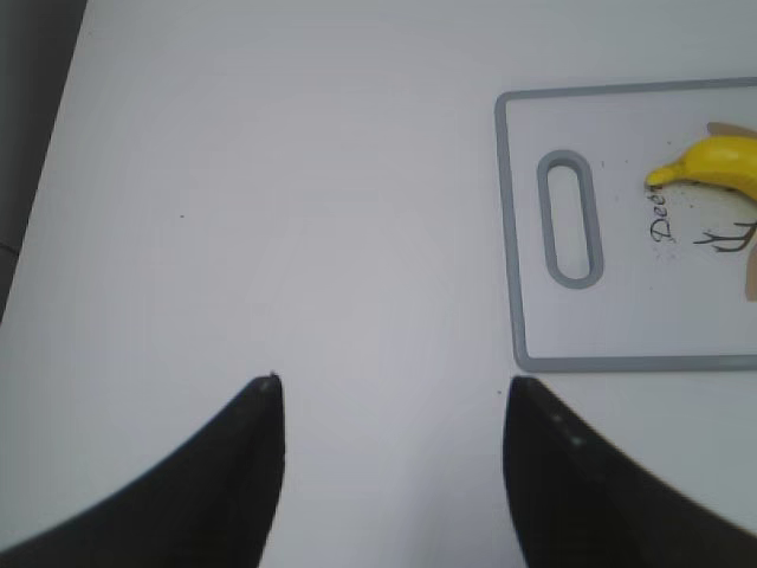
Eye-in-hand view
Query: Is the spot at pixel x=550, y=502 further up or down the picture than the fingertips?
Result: In the picture, the spot at pixel x=550, y=502 appears further down.
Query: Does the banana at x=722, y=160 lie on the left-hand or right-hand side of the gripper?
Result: Right, I think.
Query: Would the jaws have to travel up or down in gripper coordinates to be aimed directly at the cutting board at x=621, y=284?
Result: In the gripper's frame, pointing straight at the cutting board at x=621, y=284 requires the gripper to move down.
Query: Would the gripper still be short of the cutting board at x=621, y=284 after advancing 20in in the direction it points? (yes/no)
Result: no
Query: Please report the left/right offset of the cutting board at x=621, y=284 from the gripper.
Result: For the cutting board at x=621, y=284: 167mm to the right.
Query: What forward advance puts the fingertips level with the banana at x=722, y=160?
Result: Roughly 311mm ahead of the tips.
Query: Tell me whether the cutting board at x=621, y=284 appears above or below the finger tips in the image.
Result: The cutting board at x=621, y=284 appears above the finger tips in the image.
